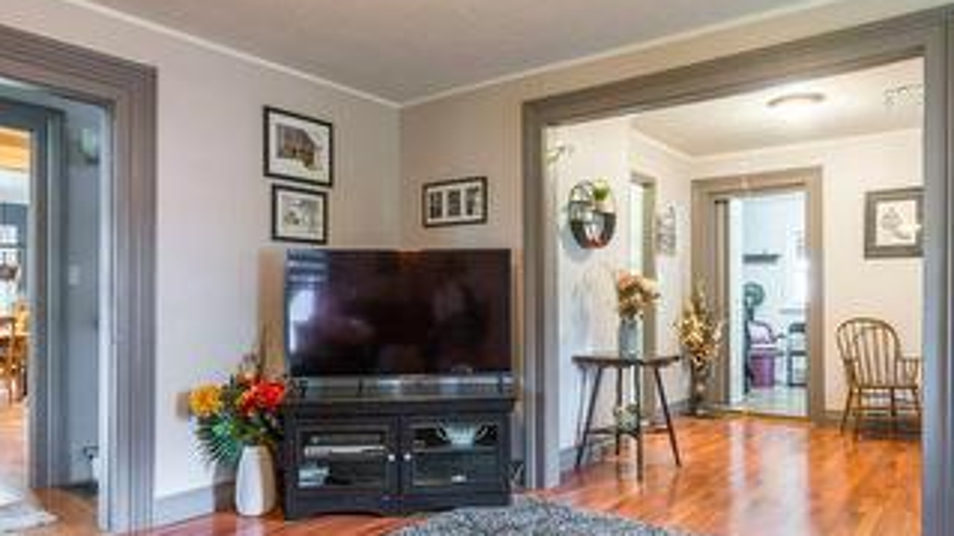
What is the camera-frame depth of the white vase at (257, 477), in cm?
336.5
